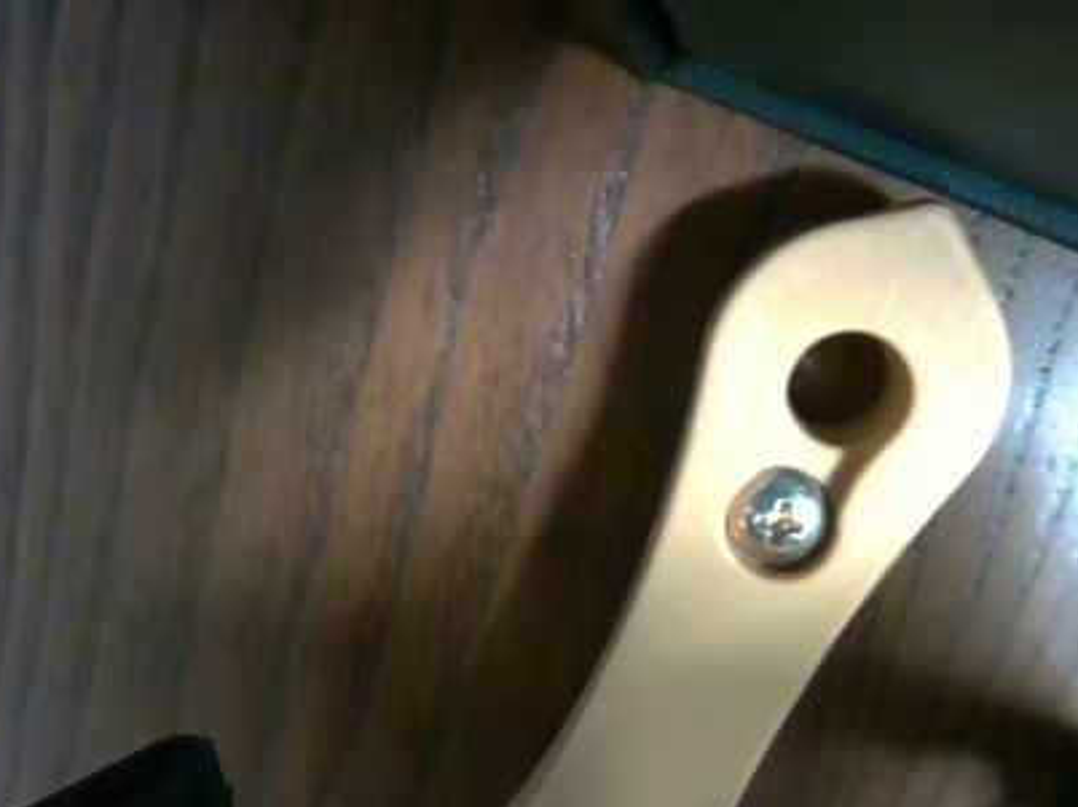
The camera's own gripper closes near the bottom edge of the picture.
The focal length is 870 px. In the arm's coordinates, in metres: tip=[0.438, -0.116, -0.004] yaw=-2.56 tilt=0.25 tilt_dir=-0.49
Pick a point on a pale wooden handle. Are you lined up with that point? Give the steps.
Pale wooden handle: pixel (760, 617)
Spot straight below the gripper: (646, 791)
Error right in the picture ≈ 0.011 m
Error up in the picture ≈ 0.025 m
Picture right, in the arm's axes = (cos(yaw), sin(yaw)) = (cos(-2.56), sin(-2.56)) = (-0.836, -0.549)
Picture up, in the arm's axes = (-sin(yaw), cos(yaw)) = (0.549, -0.836)
Move = error right * picture right + error up * picture up = 0.011 * (-0.836, -0.549) + 0.025 * (0.549, -0.836) = (0.005, -0.027) m
New position = tip + move = (0.438, -0.116) + (0.005, -0.027) = (0.443, -0.143) m
Distance to move = sqrt(0.005^2 + (-0.027)^2) = 0.027 m
Lined up (within 0.02 m)? 0.027 >= 0.02, so no
